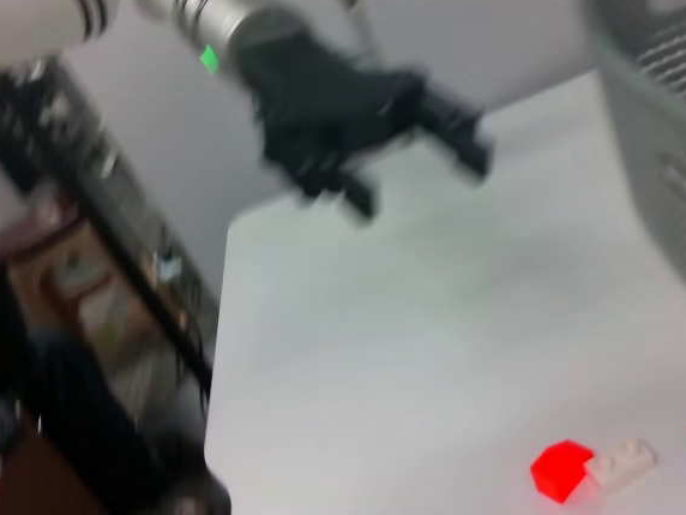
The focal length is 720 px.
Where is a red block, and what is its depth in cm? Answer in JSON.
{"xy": [558, 472], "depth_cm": 37.8}
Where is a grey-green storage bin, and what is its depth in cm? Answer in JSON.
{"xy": [659, 61], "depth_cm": 52.7}
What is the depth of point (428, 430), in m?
0.445
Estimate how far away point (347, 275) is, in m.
0.623
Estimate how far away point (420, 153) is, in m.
0.768
